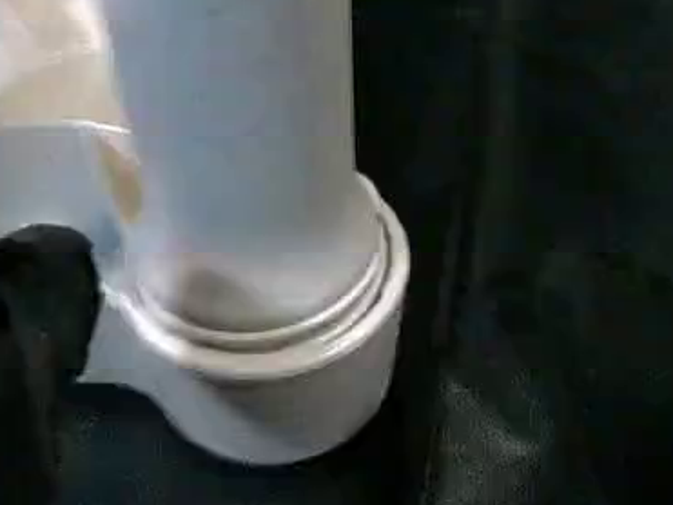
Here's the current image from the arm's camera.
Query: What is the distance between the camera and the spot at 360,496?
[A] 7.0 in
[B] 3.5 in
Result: [A] 7.0 in
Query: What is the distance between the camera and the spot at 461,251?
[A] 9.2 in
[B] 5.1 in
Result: [A] 9.2 in
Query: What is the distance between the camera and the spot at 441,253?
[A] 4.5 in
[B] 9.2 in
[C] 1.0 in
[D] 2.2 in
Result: [B] 9.2 in
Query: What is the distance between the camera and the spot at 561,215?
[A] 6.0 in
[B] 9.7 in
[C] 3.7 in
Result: [B] 9.7 in
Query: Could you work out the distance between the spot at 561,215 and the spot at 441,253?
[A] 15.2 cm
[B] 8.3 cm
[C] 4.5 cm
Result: [C] 4.5 cm
